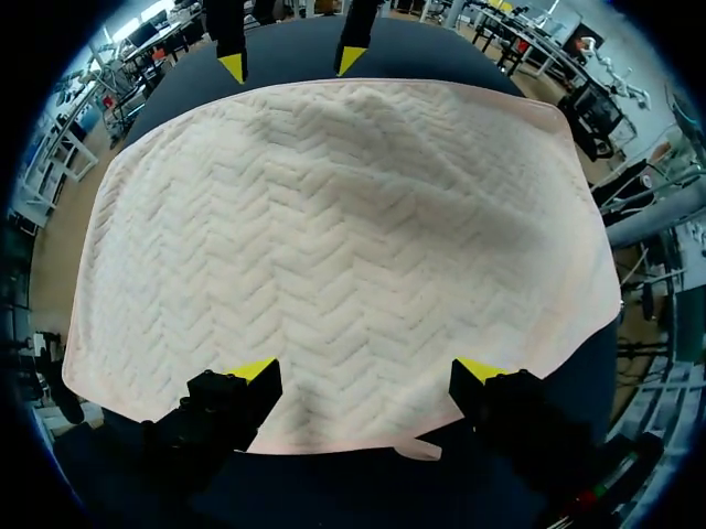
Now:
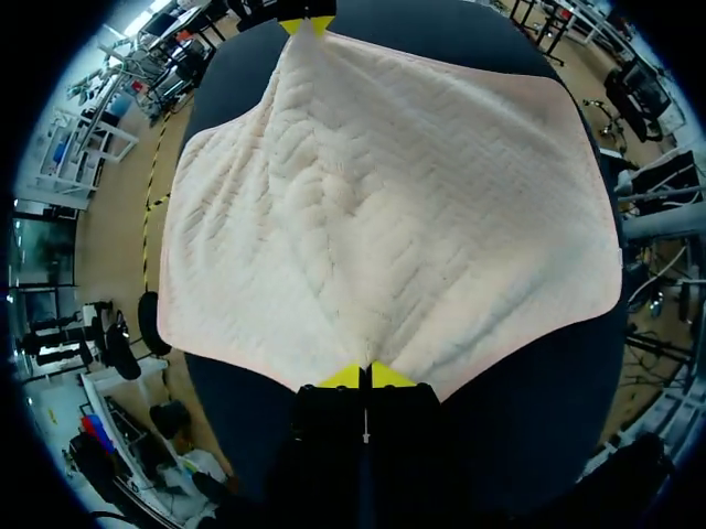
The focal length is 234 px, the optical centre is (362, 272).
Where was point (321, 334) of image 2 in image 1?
hidden
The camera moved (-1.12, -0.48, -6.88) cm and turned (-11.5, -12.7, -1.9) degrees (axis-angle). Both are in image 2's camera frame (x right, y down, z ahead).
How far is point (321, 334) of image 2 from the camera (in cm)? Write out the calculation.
Same point in image 1: hidden, so can't triangulate
Depth ≈ 18.1 cm
